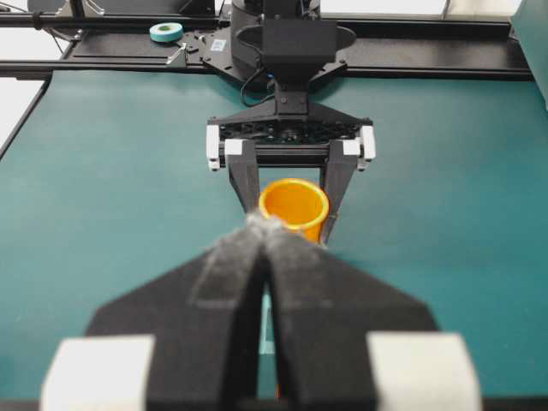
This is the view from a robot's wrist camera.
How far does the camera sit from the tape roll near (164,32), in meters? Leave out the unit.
0.608
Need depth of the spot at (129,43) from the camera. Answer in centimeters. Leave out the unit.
61.0
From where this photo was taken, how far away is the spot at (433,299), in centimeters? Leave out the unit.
33.7
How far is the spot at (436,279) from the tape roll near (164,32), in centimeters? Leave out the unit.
41.5
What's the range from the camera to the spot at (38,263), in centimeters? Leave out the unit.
36.1
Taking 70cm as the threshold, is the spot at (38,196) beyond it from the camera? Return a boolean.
false
